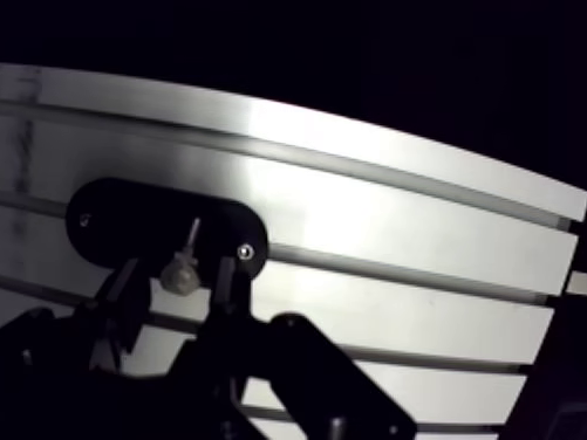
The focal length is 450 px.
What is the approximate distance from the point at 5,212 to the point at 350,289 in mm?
195

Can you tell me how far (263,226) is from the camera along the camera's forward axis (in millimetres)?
217

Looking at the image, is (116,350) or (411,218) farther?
(411,218)

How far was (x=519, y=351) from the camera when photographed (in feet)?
0.847

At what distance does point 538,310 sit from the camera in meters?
0.253

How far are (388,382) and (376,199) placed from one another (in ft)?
0.363

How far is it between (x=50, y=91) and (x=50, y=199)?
0.187ft

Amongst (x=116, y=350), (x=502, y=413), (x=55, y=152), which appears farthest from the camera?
(x=502, y=413)

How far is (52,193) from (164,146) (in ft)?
0.219

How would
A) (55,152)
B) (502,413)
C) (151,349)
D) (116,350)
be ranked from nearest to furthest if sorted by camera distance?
(116,350)
(55,152)
(151,349)
(502,413)

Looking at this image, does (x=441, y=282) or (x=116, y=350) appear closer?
(x=116, y=350)

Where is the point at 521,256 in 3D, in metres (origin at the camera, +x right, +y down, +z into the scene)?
(0.137, 0.021, 0.244)

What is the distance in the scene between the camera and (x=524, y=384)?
0.266m

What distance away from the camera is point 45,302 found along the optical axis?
0.732 ft

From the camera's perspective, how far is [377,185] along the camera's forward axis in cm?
22.7

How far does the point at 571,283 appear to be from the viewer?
0.253 metres

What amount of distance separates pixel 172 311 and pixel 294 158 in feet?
0.337

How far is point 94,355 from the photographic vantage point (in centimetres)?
10.5

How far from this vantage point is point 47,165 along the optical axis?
0.681ft

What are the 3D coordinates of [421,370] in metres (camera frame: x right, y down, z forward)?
(0.078, 0.090, 0.253)

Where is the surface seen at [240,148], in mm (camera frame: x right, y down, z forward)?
(-26, -36, 221)

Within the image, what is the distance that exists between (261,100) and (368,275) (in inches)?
4.23

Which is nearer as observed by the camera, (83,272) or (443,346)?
(83,272)
